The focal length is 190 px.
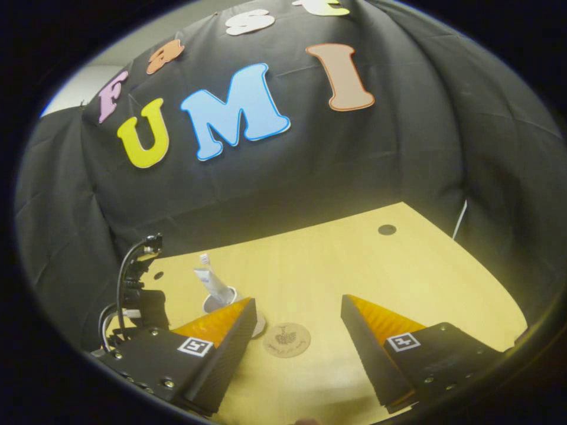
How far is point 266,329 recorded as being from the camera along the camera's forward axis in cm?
28.0

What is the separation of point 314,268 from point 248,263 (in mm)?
205

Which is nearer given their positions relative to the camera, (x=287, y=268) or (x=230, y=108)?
(x=287, y=268)

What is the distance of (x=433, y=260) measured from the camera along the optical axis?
29.9 centimetres

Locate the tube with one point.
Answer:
(210, 280)

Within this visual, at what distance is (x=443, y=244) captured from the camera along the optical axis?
0.326 m

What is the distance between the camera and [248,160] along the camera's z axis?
1.958 feet

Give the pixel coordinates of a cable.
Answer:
(120,289)

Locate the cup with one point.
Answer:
(214, 304)

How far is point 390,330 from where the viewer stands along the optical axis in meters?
0.075

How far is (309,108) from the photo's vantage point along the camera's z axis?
1.579 ft

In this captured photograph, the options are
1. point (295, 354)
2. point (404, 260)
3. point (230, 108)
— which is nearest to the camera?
point (295, 354)

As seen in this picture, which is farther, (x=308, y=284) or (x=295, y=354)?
(x=308, y=284)

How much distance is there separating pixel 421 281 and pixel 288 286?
0.277 meters

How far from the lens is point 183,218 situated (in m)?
0.757

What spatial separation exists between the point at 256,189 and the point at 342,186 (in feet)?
0.947

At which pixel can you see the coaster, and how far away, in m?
[286,340], 0.246 m

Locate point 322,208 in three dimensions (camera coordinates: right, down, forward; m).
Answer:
(0.132, -0.017, 0.633)

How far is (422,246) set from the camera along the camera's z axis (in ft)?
1.158

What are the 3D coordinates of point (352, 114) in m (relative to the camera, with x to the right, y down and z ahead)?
(0.199, -0.333, 0.470)

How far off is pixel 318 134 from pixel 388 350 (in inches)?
22.63
